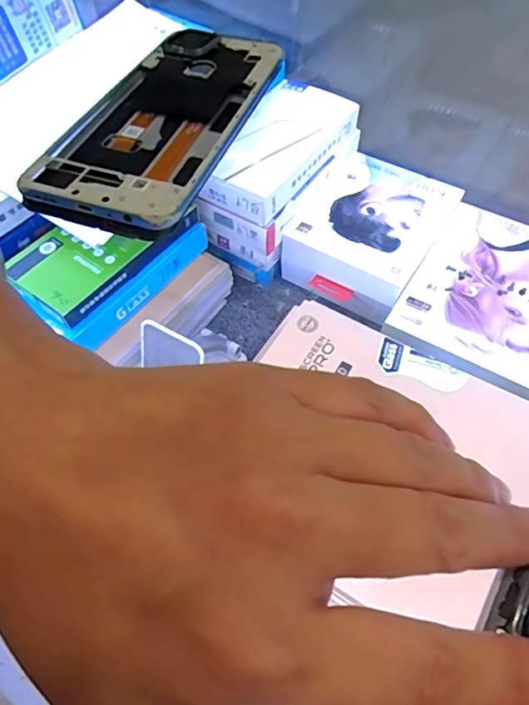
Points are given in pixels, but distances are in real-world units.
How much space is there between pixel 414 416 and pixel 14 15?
1.888ft

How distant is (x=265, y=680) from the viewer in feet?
0.25

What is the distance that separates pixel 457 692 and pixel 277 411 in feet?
0.21

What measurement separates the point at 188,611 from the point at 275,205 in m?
0.43

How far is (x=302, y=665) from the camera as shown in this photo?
8.0 cm

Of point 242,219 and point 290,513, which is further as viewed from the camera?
point 242,219

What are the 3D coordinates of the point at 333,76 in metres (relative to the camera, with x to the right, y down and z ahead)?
(0.084, -0.338, 0.574)

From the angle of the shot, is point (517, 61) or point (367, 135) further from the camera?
point (517, 61)

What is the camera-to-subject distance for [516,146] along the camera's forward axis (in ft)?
1.91

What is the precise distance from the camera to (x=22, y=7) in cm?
47.6

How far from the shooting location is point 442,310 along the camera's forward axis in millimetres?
460

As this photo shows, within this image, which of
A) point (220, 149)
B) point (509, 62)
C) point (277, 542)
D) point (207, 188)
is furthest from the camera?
point (509, 62)

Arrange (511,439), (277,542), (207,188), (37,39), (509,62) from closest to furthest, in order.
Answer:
(277,542), (511,439), (207,188), (37,39), (509,62)

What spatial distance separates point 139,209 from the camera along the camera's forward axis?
0.627 feet

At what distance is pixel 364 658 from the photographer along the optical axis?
85mm

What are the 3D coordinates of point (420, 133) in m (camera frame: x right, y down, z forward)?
(0.196, -0.275, 0.589)

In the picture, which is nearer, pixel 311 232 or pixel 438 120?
pixel 311 232

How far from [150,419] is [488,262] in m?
0.48

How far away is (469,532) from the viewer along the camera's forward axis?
0.10m

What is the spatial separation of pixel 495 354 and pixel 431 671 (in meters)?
0.40

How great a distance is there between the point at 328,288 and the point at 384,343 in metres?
0.12

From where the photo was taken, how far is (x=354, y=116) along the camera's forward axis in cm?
52.2

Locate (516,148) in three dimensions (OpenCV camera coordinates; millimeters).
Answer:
(312, -253, 581)
